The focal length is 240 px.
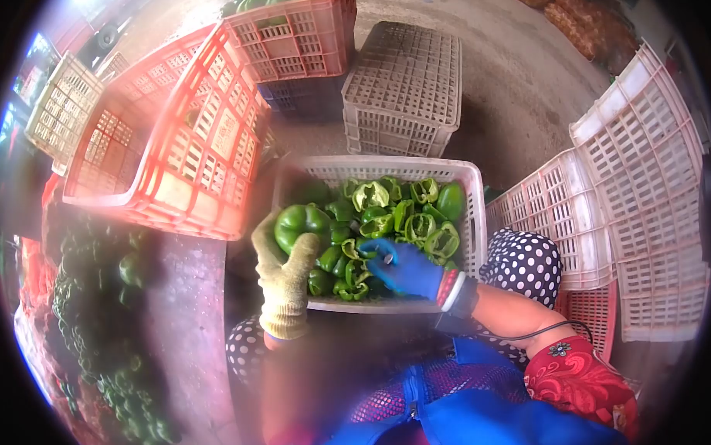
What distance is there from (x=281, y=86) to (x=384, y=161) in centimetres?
46.8

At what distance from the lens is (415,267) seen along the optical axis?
361 mm

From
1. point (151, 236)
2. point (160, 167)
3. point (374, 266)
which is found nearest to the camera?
point (160, 167)

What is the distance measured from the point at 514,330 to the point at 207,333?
1.949 ft

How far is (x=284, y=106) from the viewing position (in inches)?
31.01

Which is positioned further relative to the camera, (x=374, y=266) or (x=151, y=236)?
(x=151, y=236)

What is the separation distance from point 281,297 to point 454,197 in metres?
0.489

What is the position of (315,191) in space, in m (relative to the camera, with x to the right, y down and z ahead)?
(-0.106, -0.084, 0.630)

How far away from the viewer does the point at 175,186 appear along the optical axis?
254mm

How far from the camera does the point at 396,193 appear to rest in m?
0.623

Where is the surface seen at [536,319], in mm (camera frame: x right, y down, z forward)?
(259, 145, 247)

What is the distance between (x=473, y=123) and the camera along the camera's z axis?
883 millimetres

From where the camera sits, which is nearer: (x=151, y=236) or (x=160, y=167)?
(x=160, y=167)

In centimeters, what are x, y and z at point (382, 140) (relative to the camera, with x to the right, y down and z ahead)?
(8.8, -26.0, 72.3)

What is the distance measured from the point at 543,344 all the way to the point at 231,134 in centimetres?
61.9

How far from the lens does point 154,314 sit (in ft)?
1.421

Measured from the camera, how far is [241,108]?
39.4 cm

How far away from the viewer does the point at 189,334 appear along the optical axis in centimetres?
41.5

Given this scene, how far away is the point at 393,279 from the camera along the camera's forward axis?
0.362 meters

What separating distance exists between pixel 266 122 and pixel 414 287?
47.8 centimetres

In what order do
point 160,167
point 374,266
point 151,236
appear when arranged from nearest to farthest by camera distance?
point 160,167
point 374,266
point 151,236

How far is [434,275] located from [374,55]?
0.679 m
